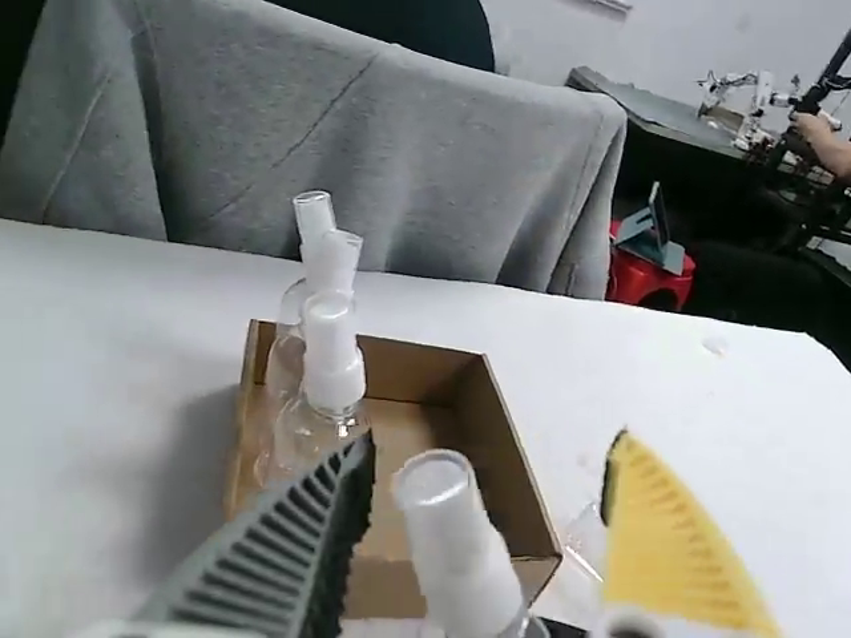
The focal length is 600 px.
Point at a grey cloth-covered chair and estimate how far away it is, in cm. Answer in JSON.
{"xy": [334, 146], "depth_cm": 44.9}
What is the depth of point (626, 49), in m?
2.422
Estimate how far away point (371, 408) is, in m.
0.373
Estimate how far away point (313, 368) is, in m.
0.226
